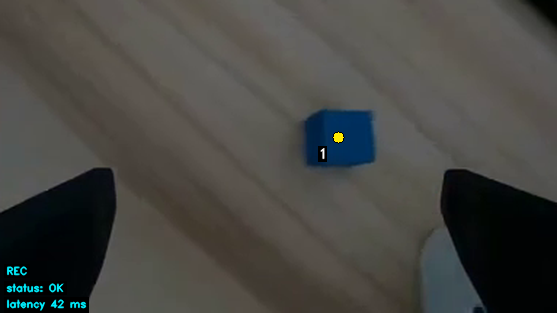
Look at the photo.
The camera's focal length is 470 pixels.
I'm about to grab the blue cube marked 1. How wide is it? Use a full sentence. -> In reality, the blue cube marked 1 is 41 mm wide.
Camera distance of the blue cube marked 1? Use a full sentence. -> The distance from the camera to the blue cube marked 1 is 256 mm.
